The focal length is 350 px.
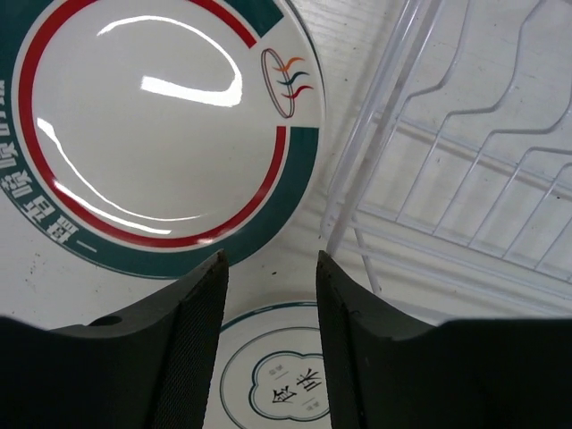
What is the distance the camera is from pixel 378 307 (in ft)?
0.289

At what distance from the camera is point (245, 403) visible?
0.318 m

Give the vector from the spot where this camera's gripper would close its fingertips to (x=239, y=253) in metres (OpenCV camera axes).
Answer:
(-0.025, 0.006, 0.087)

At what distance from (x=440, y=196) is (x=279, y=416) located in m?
0.243

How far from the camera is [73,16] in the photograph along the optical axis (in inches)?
7.64

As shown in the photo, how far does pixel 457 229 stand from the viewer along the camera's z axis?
0.269 m

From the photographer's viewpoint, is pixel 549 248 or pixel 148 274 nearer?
pixel 148 274

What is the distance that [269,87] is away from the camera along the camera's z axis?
0.219 metres

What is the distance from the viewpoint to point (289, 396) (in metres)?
0.315

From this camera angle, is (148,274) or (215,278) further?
(148,274)

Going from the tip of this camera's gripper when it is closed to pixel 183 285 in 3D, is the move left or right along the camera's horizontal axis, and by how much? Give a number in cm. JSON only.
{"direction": "left", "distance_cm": 2.4}

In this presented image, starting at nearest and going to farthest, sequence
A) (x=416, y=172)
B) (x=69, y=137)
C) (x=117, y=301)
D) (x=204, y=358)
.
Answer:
1. (x=204, y=358)
2. (x=69, y=137)
3. (x=416, y=172)
4. (x=117, y=301)

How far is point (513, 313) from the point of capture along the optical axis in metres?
0.301

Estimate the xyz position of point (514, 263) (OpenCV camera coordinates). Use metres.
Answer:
(0.186, 0.035, 0.283)

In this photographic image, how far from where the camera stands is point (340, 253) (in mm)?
271

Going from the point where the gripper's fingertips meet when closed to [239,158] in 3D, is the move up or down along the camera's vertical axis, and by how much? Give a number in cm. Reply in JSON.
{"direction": "up", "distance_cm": 5.8}

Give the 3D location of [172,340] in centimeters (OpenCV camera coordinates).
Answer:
(-2.5, 2.6, 7.6)

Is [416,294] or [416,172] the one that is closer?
[416,172]

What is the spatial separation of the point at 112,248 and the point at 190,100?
111 millimetres

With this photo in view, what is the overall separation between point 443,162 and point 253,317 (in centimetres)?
18.8

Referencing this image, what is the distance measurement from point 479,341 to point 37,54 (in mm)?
252

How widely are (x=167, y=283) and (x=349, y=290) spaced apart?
20.5cm

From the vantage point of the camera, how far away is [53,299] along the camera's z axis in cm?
27.1

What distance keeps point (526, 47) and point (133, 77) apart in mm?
253

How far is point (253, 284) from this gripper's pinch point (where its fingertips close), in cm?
13.3

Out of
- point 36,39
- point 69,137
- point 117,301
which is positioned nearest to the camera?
point 36,39

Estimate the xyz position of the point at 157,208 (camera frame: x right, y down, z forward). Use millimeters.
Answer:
(-90, -8, 246)
